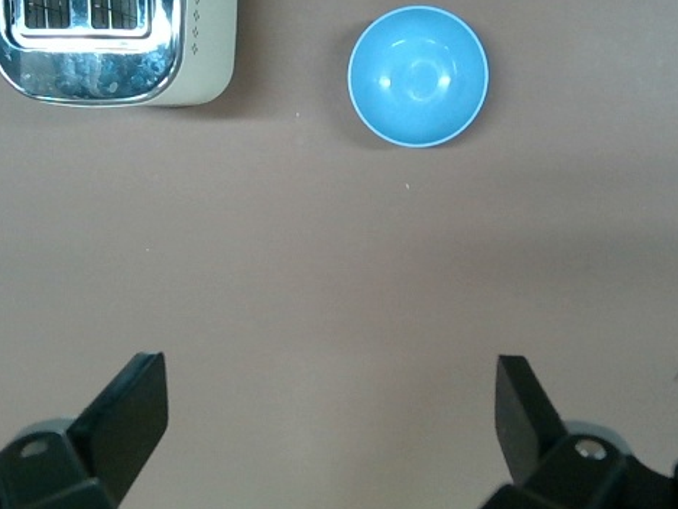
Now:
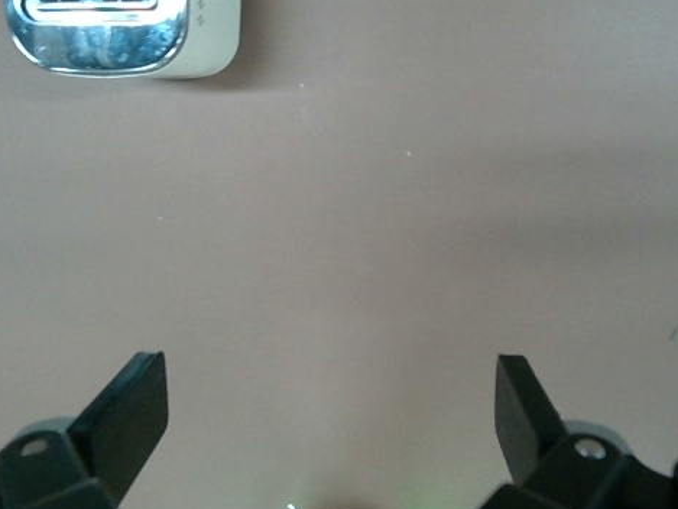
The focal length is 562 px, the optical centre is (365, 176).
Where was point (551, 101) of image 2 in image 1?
[553, 134]
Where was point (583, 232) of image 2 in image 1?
[585, 268]
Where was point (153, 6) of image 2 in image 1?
[146, 34]
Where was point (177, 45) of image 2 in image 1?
[169, 75]
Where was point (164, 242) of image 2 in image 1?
[151, 275]
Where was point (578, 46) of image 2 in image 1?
[581, 79]
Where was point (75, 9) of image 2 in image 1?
[64, 36]
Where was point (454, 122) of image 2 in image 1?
[454, 154]
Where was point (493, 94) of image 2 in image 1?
[494, 126]
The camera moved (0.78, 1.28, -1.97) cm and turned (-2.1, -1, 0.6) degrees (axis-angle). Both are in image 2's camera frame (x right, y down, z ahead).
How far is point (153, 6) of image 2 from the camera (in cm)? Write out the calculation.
Match in image 1: (146, 34)
Lens distortion: small
Corrected for the turn = (146, 34) rotated by (2.1, 1, -0.6) degrees = (154, 15)
Parallax in y = 15 - 6 = 9 px, too small to triangulate
Depth ≈ 44.2 cm
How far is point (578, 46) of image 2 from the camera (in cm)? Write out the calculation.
Match in image 1: (581, 79)
Lens distortion: small
Corrected for the turn = (581, 79) rotated by (2.1, 1, -0.6) degrees = (593, 55)
Parallax in x = 593 - 578 = 15 px
Pixels from centre = 593 - 365 = 228 px
Depth = (focal length * move right - pixels from centre * move ahead) / parallax = (562 * 0.78 - 228 * (-1.97)) / 15 = (438.36 - (-449.16)) / 15 = 887.52 / 15 = 59.2 cm
